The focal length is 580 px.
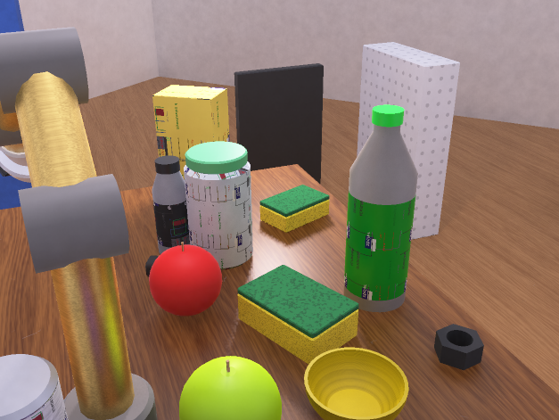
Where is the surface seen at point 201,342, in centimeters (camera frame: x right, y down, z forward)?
(-8.0, 13.5, 58.9)

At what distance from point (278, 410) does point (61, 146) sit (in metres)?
0.252

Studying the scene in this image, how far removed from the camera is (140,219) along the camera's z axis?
2.747 ft

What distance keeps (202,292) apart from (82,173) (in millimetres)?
237

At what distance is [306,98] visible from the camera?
2.307m

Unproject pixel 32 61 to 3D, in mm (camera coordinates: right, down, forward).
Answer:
(-176, -105, 408)

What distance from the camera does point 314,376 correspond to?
20.18 inches

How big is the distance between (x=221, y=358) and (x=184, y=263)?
157 mm

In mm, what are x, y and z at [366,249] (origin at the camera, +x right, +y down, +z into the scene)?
(90, 40, 606)

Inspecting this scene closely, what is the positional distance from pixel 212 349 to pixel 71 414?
16.1 cm

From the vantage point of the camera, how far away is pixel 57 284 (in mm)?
399

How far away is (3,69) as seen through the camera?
40.1 centimetres

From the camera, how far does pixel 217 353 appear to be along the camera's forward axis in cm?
57.4

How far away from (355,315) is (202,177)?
22.7 centimetres

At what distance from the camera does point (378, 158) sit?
0.572m

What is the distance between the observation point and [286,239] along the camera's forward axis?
782 mm

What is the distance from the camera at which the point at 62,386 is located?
1.743 ft
